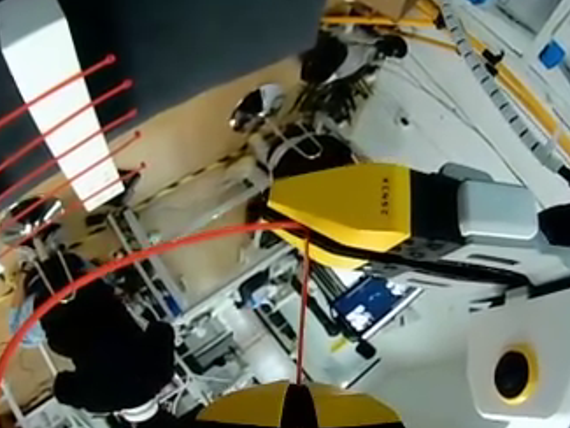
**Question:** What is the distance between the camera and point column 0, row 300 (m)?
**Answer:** 1.721 meters.

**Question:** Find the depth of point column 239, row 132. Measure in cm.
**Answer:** I'd say 220.9 centimeters.

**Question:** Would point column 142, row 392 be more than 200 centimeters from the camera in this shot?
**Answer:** No

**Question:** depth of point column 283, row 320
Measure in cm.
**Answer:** Roughly 523.0 centimeters.

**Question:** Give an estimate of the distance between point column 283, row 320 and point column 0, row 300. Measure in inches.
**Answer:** It's about 159.0 inches.

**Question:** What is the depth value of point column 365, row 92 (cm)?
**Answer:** Roughly 260.6 centimeters from the viewpoint.

